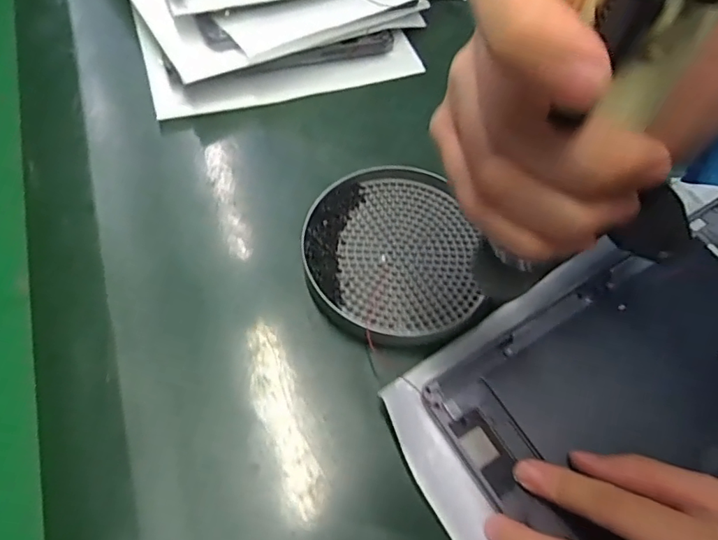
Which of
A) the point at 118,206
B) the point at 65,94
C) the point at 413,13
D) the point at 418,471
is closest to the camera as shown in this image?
the point at 418,471

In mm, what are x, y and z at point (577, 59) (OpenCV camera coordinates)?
(49, -47, 118)

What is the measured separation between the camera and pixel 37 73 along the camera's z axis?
1.280ft

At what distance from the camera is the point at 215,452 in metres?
0.30

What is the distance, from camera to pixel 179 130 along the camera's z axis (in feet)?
1.19

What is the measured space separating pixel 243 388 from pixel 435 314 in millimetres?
123

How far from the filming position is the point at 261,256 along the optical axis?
339 millimetres

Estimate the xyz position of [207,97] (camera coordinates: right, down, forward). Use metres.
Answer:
(-0.107, -0.122, 0.374)

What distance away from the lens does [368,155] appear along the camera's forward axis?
0.36 meters

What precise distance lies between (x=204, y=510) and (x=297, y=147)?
8.97 inches

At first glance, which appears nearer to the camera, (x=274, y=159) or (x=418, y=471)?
(x=418, y=471)

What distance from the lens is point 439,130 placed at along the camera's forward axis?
0.19 meters

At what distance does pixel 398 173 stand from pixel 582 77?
22.2 cm

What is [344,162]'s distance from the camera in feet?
1.17

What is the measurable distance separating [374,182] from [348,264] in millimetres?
64

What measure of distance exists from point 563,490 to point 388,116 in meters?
0.27

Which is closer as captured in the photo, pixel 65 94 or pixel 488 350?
pixel 488 350

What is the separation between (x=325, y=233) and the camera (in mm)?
318

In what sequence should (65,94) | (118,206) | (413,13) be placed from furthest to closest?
1. (413,13)
2. (65,94)
3. (118,206)

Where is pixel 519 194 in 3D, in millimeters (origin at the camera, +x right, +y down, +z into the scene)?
(47, -22, 154)

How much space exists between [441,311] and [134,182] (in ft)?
0.68

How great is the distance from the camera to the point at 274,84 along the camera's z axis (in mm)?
388

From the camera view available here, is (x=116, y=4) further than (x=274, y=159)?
Yes
